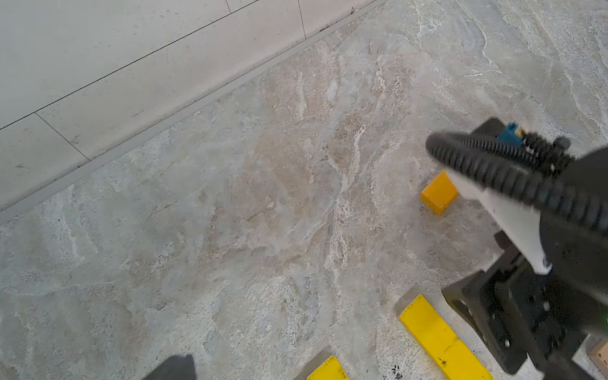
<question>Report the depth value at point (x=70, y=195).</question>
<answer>463 millimetres</answer>
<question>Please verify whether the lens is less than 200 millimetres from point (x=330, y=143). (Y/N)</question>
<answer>N</answer>
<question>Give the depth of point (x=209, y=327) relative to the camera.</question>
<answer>376 millimetres</answer>
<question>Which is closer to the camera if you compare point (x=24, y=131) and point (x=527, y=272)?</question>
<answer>point (x=527, y=272)</answer>
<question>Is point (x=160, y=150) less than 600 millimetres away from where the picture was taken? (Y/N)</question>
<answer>Y</answer>
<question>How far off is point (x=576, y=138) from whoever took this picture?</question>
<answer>394 millimetres</answer>
